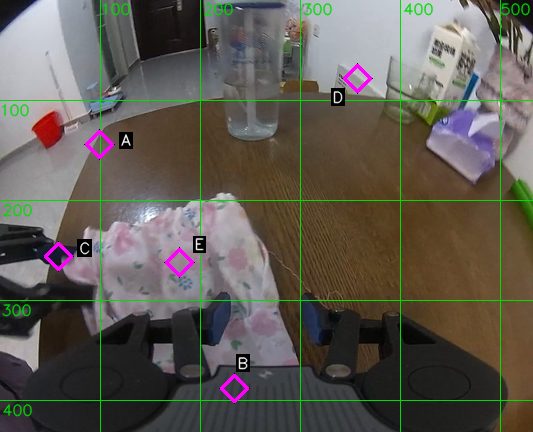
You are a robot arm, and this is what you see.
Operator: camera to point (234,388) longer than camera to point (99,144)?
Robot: no
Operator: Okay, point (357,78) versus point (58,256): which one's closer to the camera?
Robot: point (58,256)
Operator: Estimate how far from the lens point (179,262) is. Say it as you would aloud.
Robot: sixteen centimetres
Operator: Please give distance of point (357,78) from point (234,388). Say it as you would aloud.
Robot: one hundred fifteen centimetres
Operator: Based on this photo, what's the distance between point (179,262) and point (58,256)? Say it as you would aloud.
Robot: twelve centimetres
